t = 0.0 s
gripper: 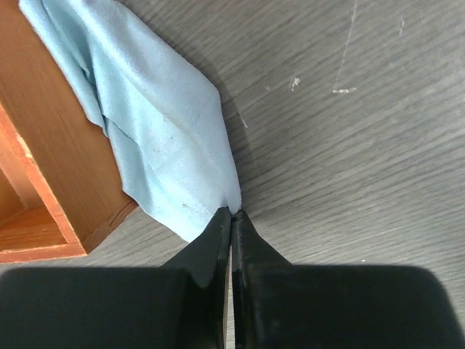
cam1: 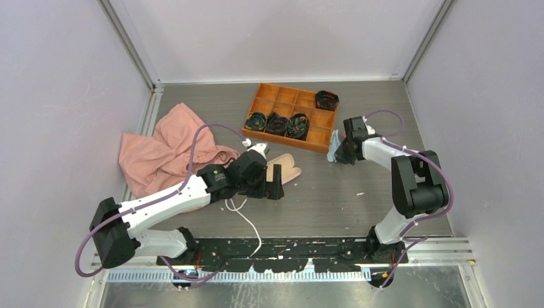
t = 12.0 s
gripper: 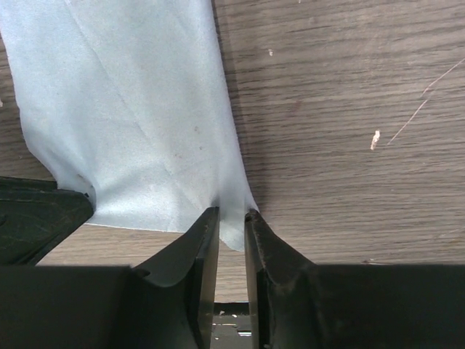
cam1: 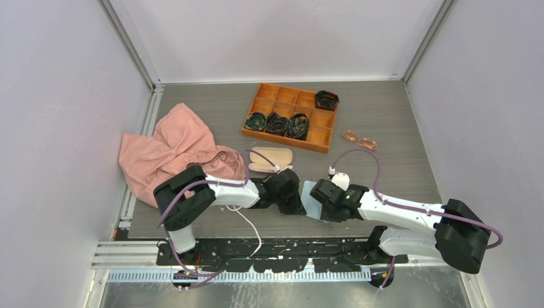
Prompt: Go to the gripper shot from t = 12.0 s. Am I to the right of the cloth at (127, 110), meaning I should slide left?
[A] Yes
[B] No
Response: A

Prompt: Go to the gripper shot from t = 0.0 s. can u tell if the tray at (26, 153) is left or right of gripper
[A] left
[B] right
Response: A

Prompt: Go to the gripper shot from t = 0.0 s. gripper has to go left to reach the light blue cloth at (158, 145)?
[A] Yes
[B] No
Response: A

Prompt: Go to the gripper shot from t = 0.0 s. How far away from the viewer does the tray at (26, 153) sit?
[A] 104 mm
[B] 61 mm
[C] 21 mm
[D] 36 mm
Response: A

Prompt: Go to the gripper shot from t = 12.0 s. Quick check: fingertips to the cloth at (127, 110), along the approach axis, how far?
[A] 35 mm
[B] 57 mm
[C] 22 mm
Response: C

